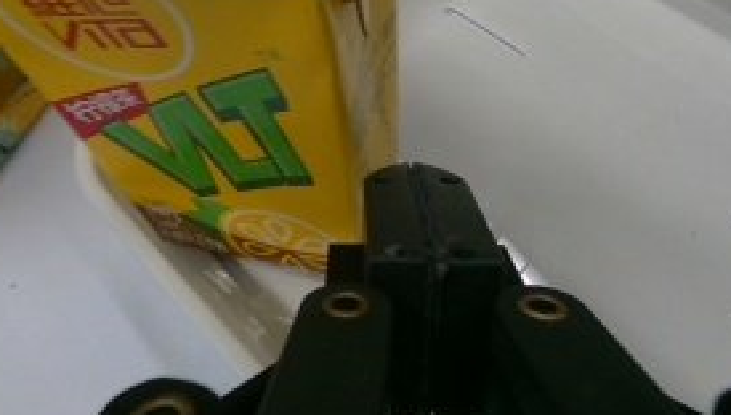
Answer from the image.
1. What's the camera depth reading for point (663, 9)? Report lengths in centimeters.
About 21.0 centimeters from the camera.
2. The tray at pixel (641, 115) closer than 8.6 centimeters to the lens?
No.
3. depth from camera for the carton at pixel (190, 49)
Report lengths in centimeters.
I'd estimate 9.3 centimeters.
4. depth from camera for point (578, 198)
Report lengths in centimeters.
It's 17.7 centimeters away.
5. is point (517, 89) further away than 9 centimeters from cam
Yes.
